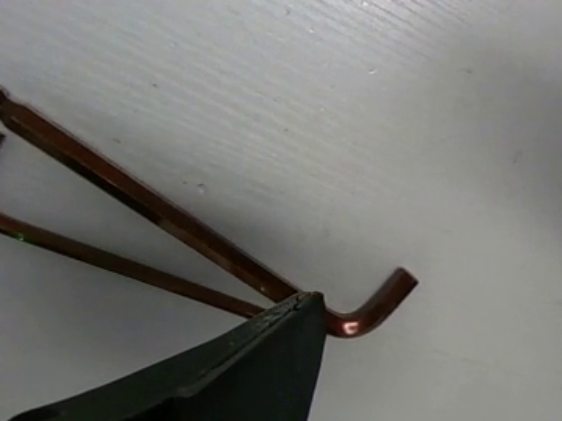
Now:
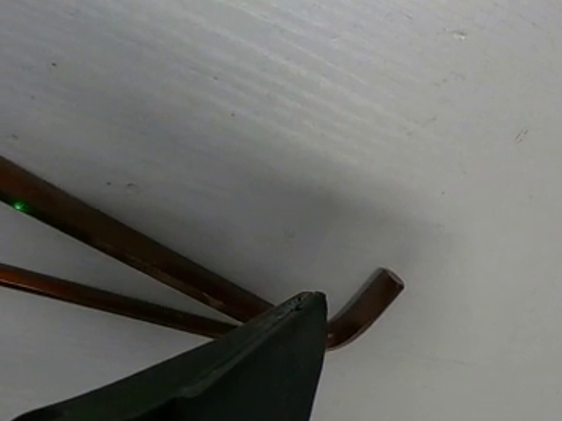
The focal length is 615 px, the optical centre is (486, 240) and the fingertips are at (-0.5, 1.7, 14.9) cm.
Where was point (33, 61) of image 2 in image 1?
[139, 82]
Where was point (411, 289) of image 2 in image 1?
[424, 287]
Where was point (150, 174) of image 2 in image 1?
[217, 176]
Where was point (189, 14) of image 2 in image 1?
[259, 50]
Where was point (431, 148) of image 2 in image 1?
[443, 164]
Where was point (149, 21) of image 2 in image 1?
[227, 53]
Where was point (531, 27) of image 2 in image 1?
[525, 67]
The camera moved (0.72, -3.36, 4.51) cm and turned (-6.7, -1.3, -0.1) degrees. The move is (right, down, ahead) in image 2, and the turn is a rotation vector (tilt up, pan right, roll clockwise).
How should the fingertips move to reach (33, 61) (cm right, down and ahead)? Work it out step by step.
Same point in image 1: (139, 82)
Lens distortion: small
Without the rotation = (139, 82) rotated by (6.7, 1.3, 0.1) degrees = (145, 5)
Disparity in x = 145 − 33 = 112 px
Pixels from centre = 145 − 486 = -341 px
Depth = (focal length × move right − pixels from centre × move ahead) / disparity = (615 × 0.72 − (-341) × 4.51) / 112 = (442.8 − (-1537.91)) / 112 = 1980.71 / 112 = 17.7 cm
Right of the camera ≈ -13.2 cm
Down from the camera ≈ -5.2 cm
Offset = (right, down, depth) − fingertips = (-13.2, -5.2, 17.7) − (-0.5, 1.7, 14.9) = (-12.7, -6.9, 2.8) cm
Between the fingers? no
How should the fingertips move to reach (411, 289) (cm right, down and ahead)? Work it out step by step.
Same point in image 1: (424, 287)
Lens distortion: small
Without the rotation = (424, 287) rotated by (6.7, 1.3, 0.1) degrees = (438, 215)
Disparity in y = 215 − 289 = -74 px
Pixels from centre = 215 − 240 = -25 px
Depth = (focal length × move down − pixels from centre × move ahead) / disparity = (615 × (-3.36) − (-25) × 4.51) / (-74) = (-2066.4 − (-112.75)) / (-74) = -1953.65 / (-74) = 26.4 cm
Right of the camera = (x − centre x) × depth / focal length = (411 − 486) × 26.4 / 615 = -3.2 cm
Down from the camera = (y − centre y) × depth / focal length = (289 − 240) × 26.4 / 615 = 2.1 cm
Offset = (right, down, depth) − fingertips = (-3.2, 2.1, 26.4) − (-0.5, 1.7, 14.9) = (-2.7, 0.4, 11.5) cm
Between the fingers? no
